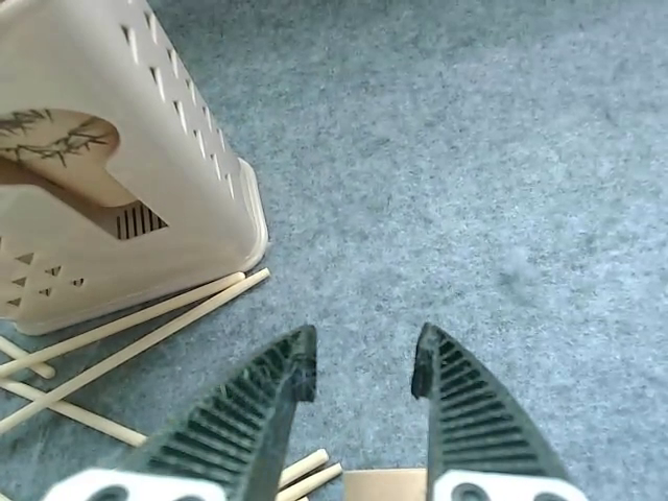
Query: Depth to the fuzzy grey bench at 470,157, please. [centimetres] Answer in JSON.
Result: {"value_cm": 25.3}
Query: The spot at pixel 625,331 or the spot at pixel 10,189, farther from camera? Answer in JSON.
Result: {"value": "spot at pixel 625,331"}
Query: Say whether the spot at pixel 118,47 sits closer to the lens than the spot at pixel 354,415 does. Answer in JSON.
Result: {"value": true}
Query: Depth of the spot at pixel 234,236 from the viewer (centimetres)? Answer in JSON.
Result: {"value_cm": 22.1}
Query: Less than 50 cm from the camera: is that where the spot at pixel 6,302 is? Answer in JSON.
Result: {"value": true}
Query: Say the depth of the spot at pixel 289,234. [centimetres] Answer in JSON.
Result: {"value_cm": 25.0}
